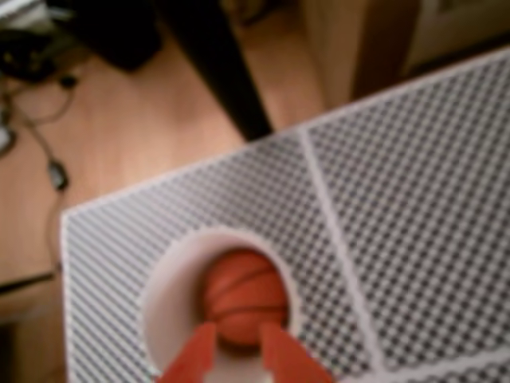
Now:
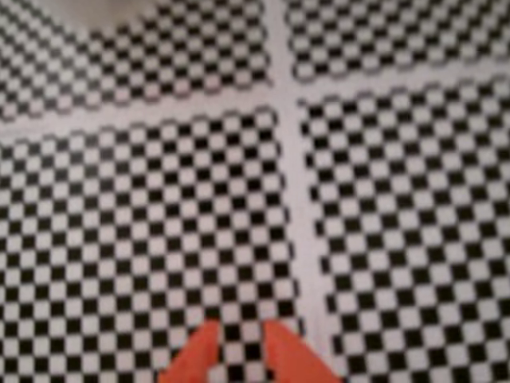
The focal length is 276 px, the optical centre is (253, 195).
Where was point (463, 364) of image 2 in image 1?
out of view
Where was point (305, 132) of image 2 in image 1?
out of view
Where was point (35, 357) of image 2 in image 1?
out of view
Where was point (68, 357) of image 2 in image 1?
out of view
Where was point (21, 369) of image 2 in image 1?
out of view
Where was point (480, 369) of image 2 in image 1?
out of view
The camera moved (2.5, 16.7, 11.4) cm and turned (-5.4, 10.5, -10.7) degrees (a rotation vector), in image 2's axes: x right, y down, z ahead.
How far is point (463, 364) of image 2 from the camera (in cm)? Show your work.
Match in image 1: out of view, so can't triangulate
Estimated depth ≈ 7.8 cm
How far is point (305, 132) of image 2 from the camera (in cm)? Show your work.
Match in image 1: out of view, so can't triangulate
Estimated depth ≈ 9.8 cm
